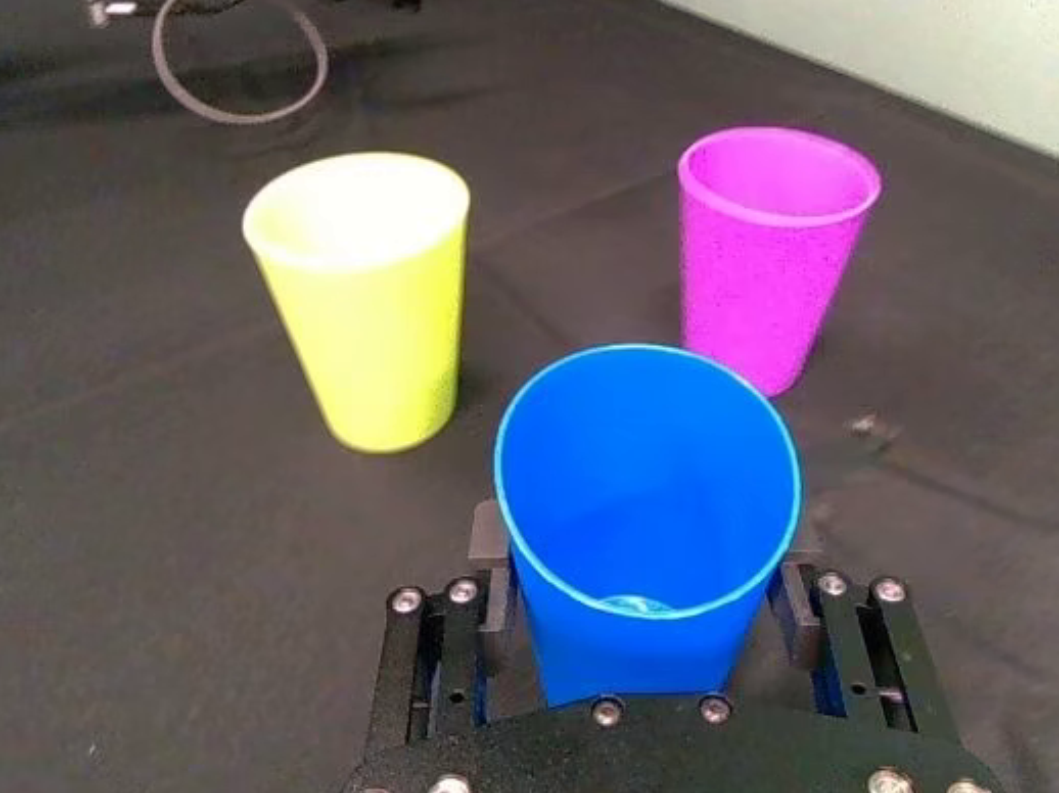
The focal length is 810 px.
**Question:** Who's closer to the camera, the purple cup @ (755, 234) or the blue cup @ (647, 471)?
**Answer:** the blue cup

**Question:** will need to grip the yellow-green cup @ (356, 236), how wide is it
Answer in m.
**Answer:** ~0.053m

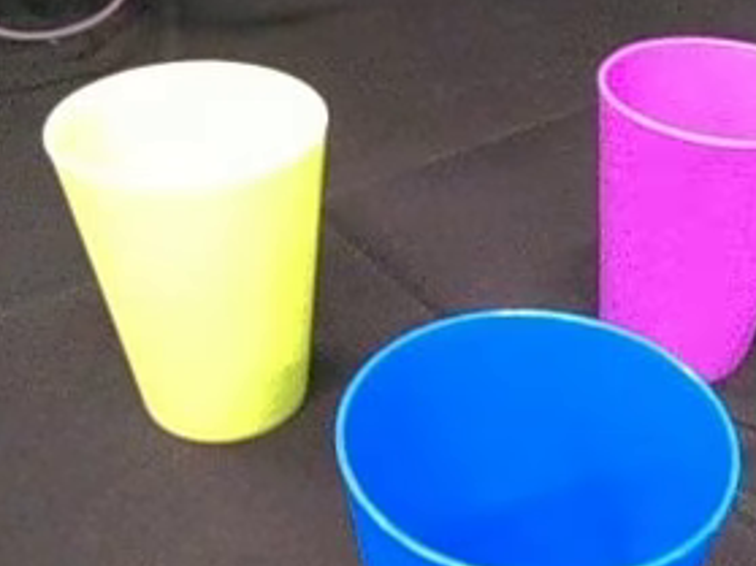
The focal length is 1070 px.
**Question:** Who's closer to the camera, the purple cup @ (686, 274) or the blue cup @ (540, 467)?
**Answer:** the blue cup

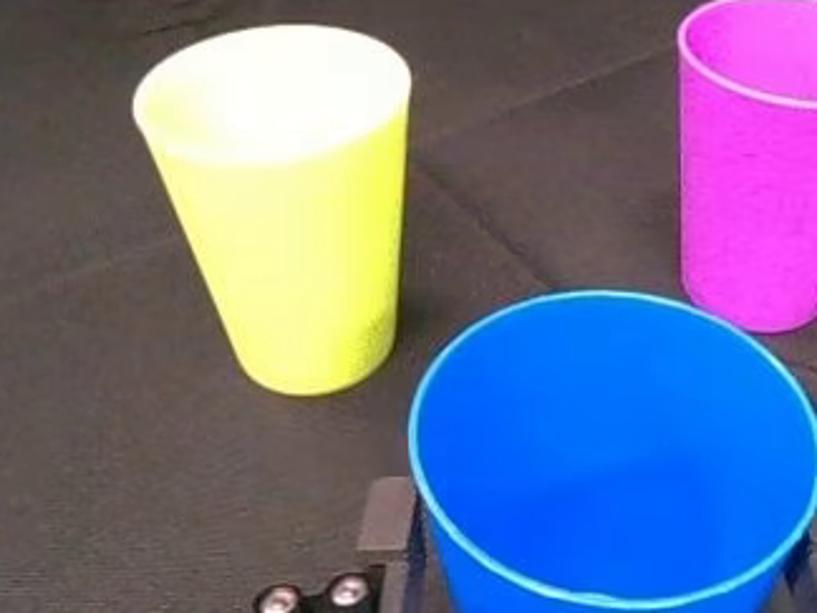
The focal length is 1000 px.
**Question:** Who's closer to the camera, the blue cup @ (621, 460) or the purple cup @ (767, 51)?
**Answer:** the blue cup

